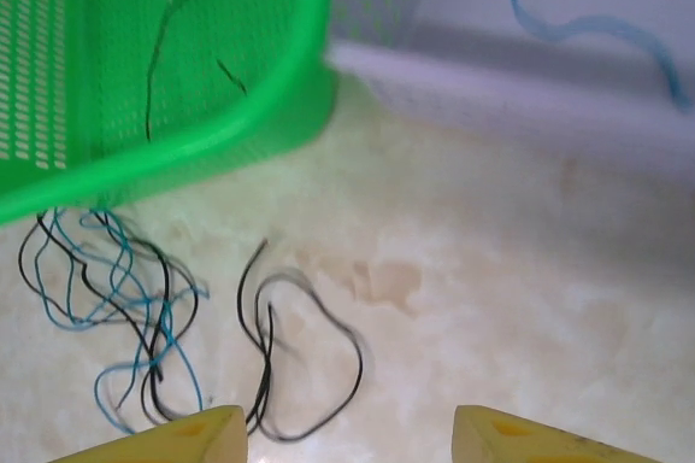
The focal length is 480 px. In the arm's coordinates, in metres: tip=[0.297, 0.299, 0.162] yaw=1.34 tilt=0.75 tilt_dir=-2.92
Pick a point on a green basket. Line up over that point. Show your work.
Green basket: at (237, 112)
Spot straight below the gripper: (466, 381)
Error right in the picture ≈ -0.068 m
Error up in the picture ≈ 0.108 m
Picture right, in the arm's axes = (cos(yaw), sin(yaw)) = (cos(1.34), sin(1.34)) = (0.229, 0.973)
Picture up, in the arm's axes = (-sin(yaw), cos(yaw)) = (-0.973, 0.229)
Move = error right * picture right + error up * picture up = -0.068 * (0.229, 0.973) + 0.108 * (-0.973, 0.229) = (-0.121, -0.041) m
New position = tip + move = (0.297, 0.299) + (-0.121, -0.041) = (0.176, 0.258) m
Distance to move = sqrt((-0.121)^2 + (-0.041)^2) = 0.128 m
Lined up already (within 0.02 m)? 0.128 >= 0.02, so no
